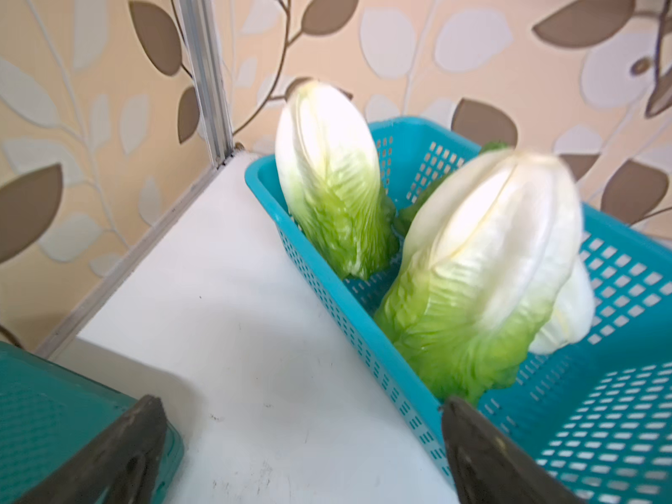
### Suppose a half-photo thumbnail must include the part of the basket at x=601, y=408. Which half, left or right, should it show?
right

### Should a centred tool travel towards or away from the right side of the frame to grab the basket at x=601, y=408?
towards

